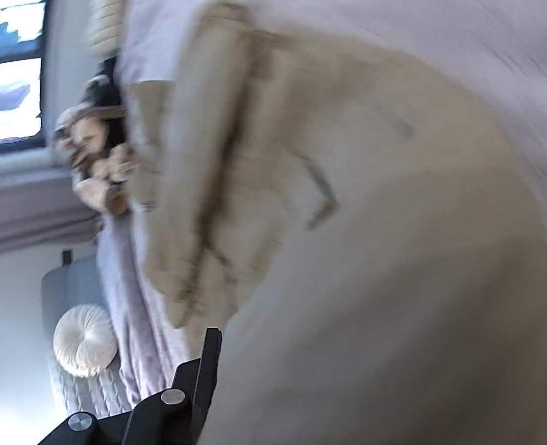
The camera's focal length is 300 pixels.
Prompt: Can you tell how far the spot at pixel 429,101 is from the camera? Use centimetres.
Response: The spot at pixel 429,101 lies at roughly 12.6 cm from the camera.

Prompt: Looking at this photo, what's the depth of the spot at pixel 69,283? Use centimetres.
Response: The spot at pixel 69,283 is at a depth of 151.8 cm.

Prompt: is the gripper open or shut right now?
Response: can't tell, only part of it shows

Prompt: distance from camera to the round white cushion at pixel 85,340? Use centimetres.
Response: The round white cushion at pixel 85,340 sits 116.6 cm from the camera.

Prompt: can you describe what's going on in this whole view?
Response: the view is tilted sideways and a bit blurry, showing a rumpled beige piece of fabric, maybe clothing, spread over a pale lilac bed cover. some soft toys sit past it near a window, and there's a round white pleated cushion on a grey seat. part of a dark gripper shows at the bottom left.

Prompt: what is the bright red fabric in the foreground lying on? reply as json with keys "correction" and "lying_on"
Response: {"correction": "the fabric is beige, not bright red", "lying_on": "a pale lilac bed cover"}

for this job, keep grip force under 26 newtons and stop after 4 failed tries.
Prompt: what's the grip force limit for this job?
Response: under 26 newtons

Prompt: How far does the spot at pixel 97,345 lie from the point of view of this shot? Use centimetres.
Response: The spot at pixel 97,345 appears at a camera distance of 116.2 cm.

